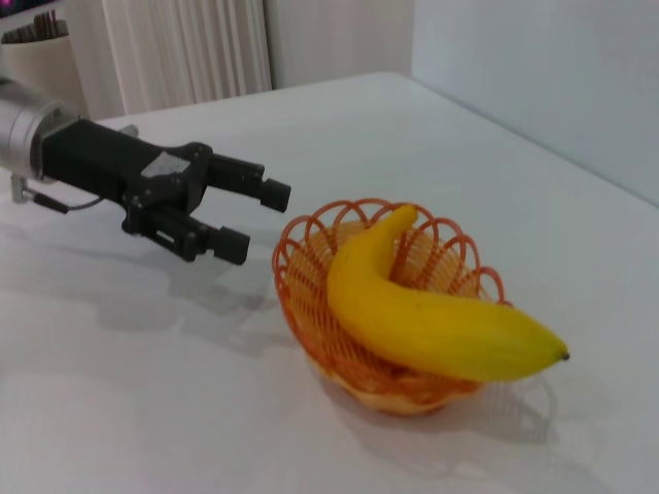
viewer distance to pixel (578, 41)	533 mm.
pixel (515, 435) depth from viewpoint	307 mm.
distance pixel (578, 41) to pixel (224, 371)	405 mm.
depth to pixel (224, 371)	354 mm.
pixel (313, 70)/pixel (556, 126) closer to camera	Pixel (556, 126).
farther from lens, pixel (255, 153) or pixel (547, 322)	Pixel (255, 153).
spatial distance pixel (556, 126) to pixel (515, 435)	360 mm.
